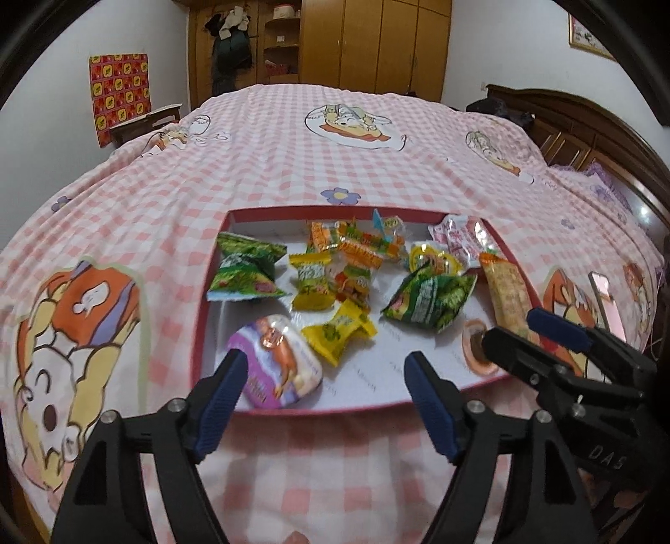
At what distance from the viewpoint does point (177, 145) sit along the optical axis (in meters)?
0.47

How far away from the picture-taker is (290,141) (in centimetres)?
47.8

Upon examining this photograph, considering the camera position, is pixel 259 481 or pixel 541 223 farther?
pixel 541 223

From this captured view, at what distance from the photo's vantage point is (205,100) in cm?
238.6

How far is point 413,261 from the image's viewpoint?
211 mm

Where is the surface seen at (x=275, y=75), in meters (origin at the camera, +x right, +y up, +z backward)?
(-0.561, 2.434, -2.172)

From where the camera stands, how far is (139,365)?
0.13 metres

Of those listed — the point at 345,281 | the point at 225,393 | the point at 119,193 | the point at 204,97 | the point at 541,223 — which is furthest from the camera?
the point at 204,97

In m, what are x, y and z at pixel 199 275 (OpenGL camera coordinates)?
(-0.106, 0.010, -0.200)

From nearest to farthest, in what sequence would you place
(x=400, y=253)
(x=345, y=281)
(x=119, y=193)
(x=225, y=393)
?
(x=225, y=393)
(x=345, y=281)
(x=400, y=253)
(x=119, y=193)

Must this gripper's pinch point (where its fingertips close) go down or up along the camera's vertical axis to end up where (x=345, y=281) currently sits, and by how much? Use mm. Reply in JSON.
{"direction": "up", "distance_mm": 38}

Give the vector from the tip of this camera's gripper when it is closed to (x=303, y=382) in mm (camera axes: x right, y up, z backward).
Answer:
(-12, -21, -11)

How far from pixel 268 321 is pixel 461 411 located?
12.7 centimetres

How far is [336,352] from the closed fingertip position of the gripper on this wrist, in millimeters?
30

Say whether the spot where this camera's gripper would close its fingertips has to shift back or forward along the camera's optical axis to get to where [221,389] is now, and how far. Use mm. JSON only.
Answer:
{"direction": "back", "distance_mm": 51}

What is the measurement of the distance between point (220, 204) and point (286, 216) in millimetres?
108

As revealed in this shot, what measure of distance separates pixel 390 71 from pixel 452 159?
2.44m

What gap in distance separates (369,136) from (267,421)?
2.117 feet

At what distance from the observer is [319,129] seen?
1.832 feet

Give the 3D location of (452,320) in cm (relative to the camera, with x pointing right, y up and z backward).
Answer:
(9.7, -2.5, -17.6)

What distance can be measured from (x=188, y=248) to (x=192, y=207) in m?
0.08

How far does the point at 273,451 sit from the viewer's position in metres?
0.13

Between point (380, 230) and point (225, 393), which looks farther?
point (380, 230)

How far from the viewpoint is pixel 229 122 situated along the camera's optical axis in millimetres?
545

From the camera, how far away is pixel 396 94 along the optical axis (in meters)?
0.80

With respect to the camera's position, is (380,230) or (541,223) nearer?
(380,230)

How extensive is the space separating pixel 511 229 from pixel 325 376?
1.076 feet
